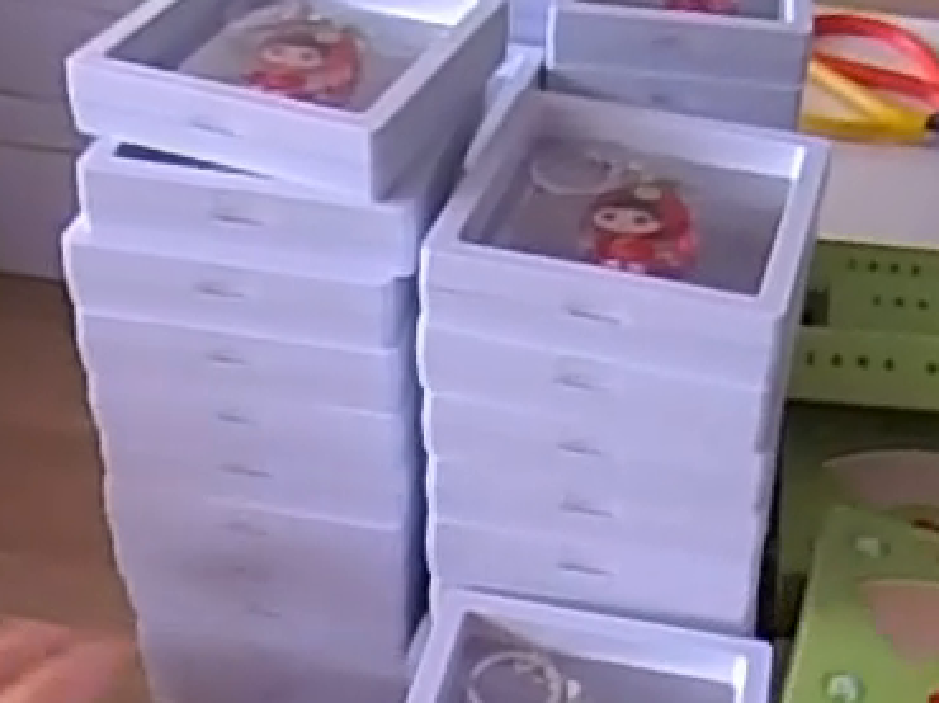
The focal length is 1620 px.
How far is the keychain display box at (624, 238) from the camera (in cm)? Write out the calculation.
Edges: (424, 241), (801, 313)
True size ≈ 10.0 cm
Size in the image = √((801 − 424)² + (313 − 241)²) = 384 px
Depth = focal length × true size / size in the image = 1620 × 10.0 / 384 = 42.2 cm
